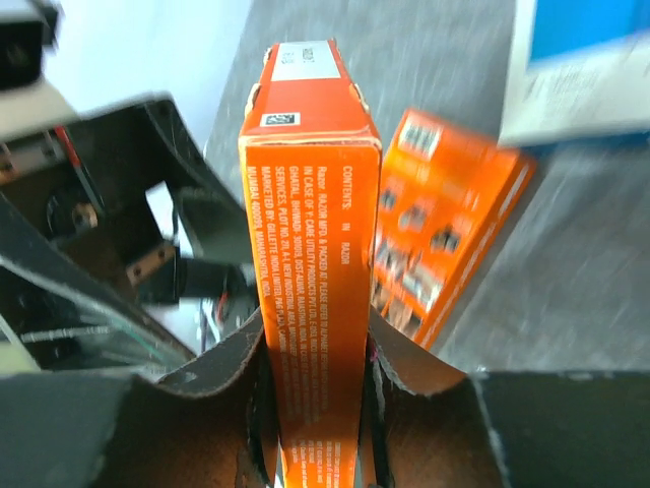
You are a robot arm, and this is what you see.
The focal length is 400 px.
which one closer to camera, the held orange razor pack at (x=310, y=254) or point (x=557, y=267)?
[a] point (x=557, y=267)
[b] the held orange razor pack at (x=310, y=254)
[b]

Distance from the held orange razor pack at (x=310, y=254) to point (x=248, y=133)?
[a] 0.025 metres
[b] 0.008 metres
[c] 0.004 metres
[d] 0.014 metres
[a]

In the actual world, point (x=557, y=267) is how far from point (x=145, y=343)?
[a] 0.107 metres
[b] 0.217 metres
[b]

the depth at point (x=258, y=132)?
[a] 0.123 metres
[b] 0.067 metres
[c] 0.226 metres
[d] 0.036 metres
[b]

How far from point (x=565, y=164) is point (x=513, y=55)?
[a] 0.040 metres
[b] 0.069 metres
[b]

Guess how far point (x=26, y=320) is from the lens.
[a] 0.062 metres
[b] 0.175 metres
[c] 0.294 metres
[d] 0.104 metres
[b]

